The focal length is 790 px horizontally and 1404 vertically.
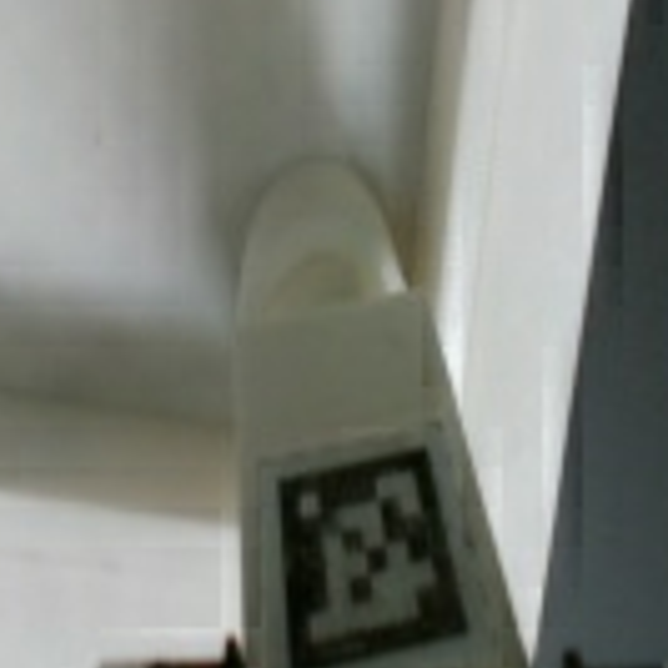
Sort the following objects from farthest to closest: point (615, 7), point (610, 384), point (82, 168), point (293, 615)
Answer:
point (610, 384), point (82, 168), point (615, 7), point (293, 615)

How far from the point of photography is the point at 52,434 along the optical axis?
0.520 feet

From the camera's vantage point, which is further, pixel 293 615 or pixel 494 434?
pixel 494 434

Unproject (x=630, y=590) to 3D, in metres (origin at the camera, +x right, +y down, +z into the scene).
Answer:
(0.072, 0.035, 0.193)

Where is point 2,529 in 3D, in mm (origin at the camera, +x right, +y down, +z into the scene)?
(-59, 20, 144)

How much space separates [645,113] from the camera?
17.1cm

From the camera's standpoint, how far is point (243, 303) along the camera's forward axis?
0.483 ft

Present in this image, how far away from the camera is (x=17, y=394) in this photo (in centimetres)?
16.6

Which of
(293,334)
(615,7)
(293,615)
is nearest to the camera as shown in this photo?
(293,615)

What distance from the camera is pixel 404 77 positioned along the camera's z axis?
0.163 metres

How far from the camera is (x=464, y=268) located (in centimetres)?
14.3

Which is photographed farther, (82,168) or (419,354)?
(82,168)

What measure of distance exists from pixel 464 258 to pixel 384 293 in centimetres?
1.5

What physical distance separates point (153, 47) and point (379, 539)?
3.57 inches

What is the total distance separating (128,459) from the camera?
0.157 meters

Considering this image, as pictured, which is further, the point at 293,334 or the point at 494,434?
the point at 494,434

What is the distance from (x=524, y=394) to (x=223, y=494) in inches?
2.33

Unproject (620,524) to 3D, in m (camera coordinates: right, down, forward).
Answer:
(0.068, 0.026, 0.189)

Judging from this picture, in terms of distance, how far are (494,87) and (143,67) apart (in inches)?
2.72

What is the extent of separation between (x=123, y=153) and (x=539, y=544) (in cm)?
9.4

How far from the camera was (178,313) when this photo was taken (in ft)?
0.548

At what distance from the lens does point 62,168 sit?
16.0 cm

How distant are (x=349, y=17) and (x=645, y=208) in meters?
0.071
